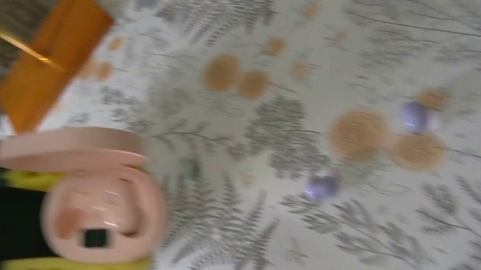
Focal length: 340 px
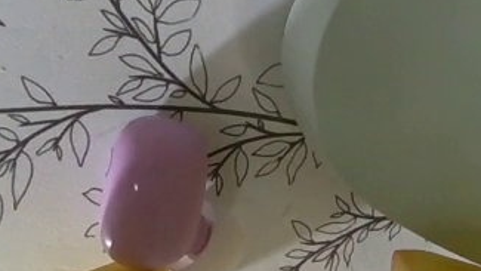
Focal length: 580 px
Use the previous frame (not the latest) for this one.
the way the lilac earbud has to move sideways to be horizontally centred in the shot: left.
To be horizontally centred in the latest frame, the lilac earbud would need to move right.
